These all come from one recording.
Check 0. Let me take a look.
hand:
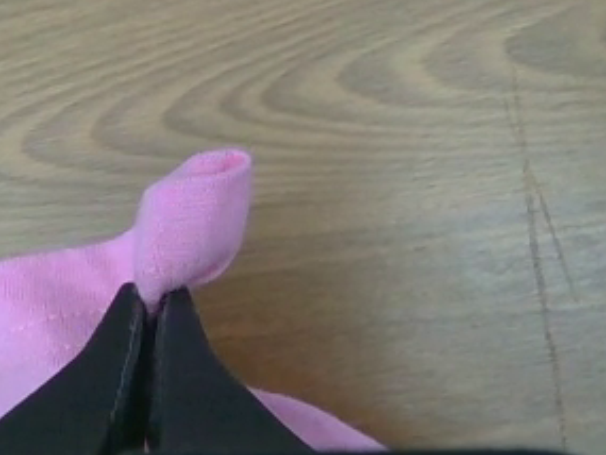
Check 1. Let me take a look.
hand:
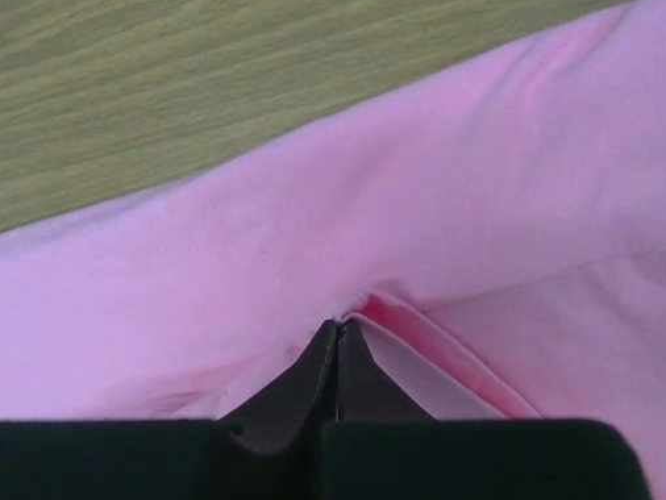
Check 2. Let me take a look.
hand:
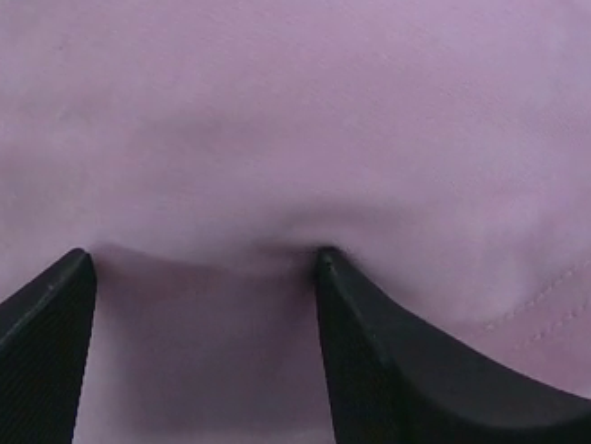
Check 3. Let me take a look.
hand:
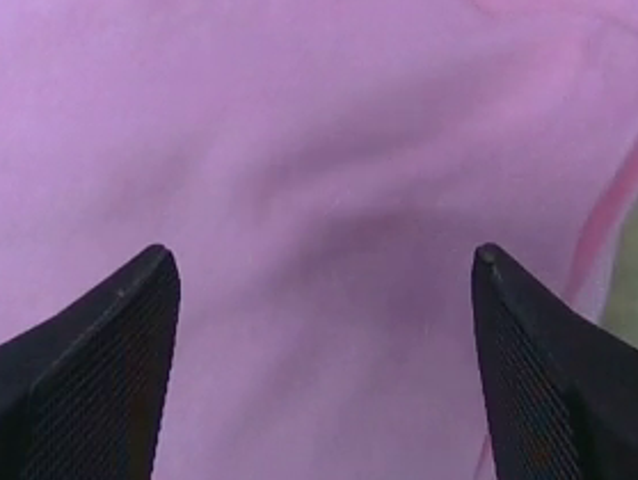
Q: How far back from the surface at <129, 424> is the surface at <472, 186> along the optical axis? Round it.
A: 6 centimeters
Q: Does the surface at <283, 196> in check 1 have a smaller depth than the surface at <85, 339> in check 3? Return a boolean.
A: False
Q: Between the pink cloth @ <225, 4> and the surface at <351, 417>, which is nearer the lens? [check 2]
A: The surface at <351, 417>
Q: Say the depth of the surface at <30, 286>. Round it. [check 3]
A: 21 centimeters
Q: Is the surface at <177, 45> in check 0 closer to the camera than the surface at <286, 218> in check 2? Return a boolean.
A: False
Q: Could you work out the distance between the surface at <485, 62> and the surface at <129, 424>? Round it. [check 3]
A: 10 centimeters
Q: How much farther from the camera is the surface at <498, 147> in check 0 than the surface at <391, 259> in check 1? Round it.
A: 5 centimeters
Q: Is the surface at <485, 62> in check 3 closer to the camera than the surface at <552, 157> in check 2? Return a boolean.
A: False
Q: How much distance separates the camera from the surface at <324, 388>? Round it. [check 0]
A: 22 centimeters
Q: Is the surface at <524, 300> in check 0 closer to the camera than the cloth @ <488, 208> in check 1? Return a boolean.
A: False
